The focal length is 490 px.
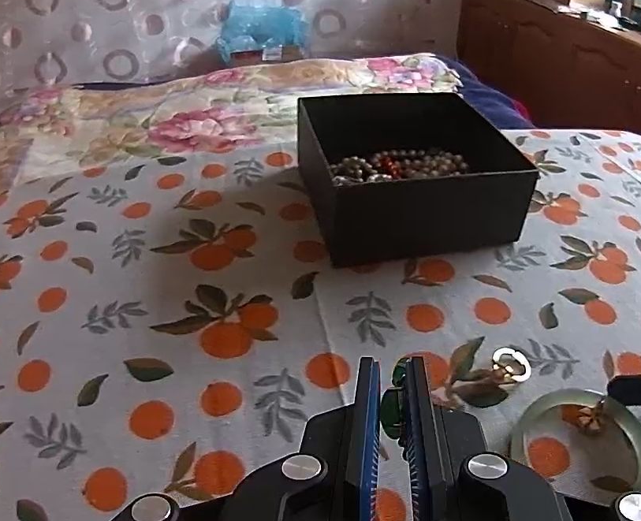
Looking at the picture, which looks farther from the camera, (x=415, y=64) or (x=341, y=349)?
(x=415, y=64)

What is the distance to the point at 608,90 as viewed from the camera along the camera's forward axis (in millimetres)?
1383

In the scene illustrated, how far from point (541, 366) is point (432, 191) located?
0.111m

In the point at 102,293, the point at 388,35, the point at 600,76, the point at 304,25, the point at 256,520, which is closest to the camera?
the point at 256,520

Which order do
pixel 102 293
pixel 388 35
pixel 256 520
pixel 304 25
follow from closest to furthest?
1. pixel 256 520
2. pixel 102 293
3. pixel 304 25
4. pixel 388 35

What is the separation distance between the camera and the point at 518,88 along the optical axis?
73.18 inches

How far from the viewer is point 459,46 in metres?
2.202

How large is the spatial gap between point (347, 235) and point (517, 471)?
0.660ft

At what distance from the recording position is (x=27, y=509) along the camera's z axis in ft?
0.542

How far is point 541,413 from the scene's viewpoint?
0.206 m

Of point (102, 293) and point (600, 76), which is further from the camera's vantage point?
point (600, 76)

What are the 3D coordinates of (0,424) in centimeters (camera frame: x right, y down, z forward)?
(-16.5, 8.1, 19.7)

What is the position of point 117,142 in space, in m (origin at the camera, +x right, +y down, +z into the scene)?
(-0.500, -0.280, 1.087)

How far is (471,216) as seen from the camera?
0.915ft

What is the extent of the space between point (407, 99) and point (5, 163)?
0.964 meters

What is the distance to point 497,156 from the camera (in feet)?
1.010

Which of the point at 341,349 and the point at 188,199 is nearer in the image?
the point at 341,349

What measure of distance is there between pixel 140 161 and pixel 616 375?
1.216 feet

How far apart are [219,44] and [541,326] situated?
2007 millimetres

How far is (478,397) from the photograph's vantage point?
215 mm

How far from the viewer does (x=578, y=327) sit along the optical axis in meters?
0.246

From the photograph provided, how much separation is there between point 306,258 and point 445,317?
0.091m

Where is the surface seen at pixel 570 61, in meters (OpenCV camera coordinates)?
(0.908, -0.747, 1.522)
